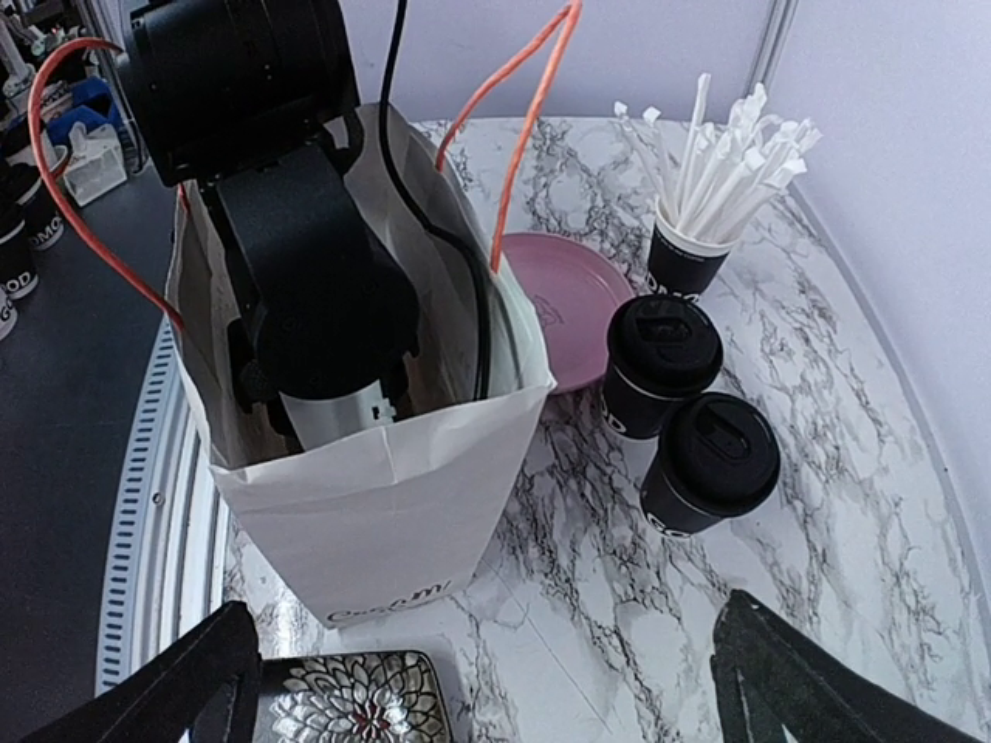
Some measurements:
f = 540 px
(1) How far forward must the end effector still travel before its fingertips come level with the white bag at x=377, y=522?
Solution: For the fingertips to be even with the white bag, the arm must advance 93 mm.
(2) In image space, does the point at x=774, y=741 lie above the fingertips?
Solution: No.
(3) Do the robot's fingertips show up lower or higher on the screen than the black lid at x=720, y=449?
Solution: The robot's fingertips are lower in the picture.
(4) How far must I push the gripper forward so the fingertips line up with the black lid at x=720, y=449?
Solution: In the pointing direction, the distance still to close between the jaws and the black lid at x=720, y=449 is 200 mm.
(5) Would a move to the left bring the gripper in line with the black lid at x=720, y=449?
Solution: no
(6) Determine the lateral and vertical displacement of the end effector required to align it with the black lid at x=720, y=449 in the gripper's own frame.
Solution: The alignment correction needed for the black lid at x=720, y=449 in the gripper's frame is 153 mm to the right and 99 mm down.
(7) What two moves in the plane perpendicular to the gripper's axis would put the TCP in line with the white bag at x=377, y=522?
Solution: The in-plane displacement from the gripper axis to the white bag at x=377, y=522 amounts to 42 mm to the left and 55 mm down.
